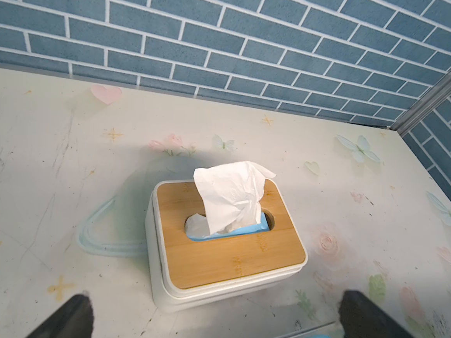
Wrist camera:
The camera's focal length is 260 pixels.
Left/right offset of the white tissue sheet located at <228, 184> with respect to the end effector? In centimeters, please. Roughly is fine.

Right by 1cm.

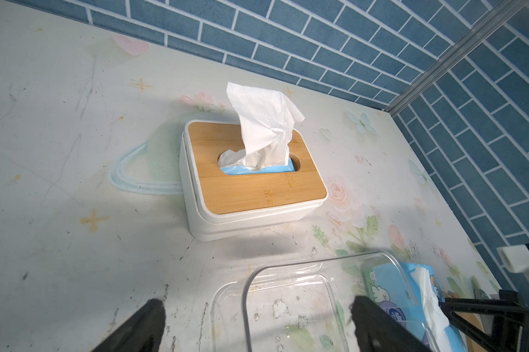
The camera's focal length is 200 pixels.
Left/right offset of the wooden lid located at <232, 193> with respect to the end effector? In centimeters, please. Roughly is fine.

Left by 3cm.

